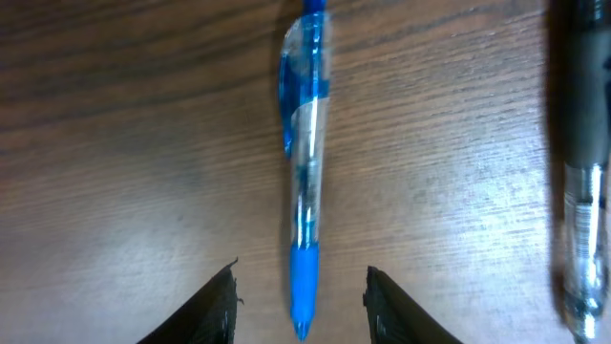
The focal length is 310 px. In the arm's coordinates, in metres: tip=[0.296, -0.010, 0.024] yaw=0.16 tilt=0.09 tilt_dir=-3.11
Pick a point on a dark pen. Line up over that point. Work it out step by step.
Dark pen: pixel (580, 191)
Where the gripper would land: (308, 234)
Gap right in the picture ≈ 0.090 m
Gap up in the picture ≈ 0.023 m
Picture right, in the arm's axes = (cos(yaw), sin(yaw)) = (cos(0.16), sin(0.16)) = (0.987, 0.159)
Picture up, in the arm's axes = (-sin(yaw), cos(yaw)) = (-0.159, 0.987)
Move = gap right · picture right + gap up · picture up = 0.090 · (0.987, 0.159) + 0.023 · (-0.159, 0.987) = (0.085, 0.037) m
Goal = tip + move = (0.296, -0.010) + (0.085, 0.037) = (0.381, 0.027) m
Distance to move = √(0.085² + 0.037²) = 0.093 m
Lined up before moving (within 0.02 m)? 0.093 ≥ 0.02, so no
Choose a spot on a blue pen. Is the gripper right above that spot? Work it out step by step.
Blue pen: pixel (305, 182)
Where the gripper would land: (308, 234)
Gap right in the picture ≈ -0.003 m
Gap up in the picture ≈ 0.022 m
Picture right, in the arm's axes = (cos(yaw), sin(yaw)) = (cos(0.16), sin(0.16)) = (0.987, 0.159)
Picture up, in the arm's axes = (-sin(yaw), cos(yaw)) = (-0.159, 0.987)
Move = gap right · picture right + gap up · picture up = -0.003 · (0.987, 0.159) + 0.022 · (-0.159, 0.987) = (-0.006, 0.021) m
Goal = tip + move = (0.296, -0.010) + (-0.006, 0.021) = (0.290, 0.011) m
Distance to move = √((-0.006)² + 0.021²) = 0.022 m
Lined up (within 0.02 m)? 0.022 ≥ 0.02, so no
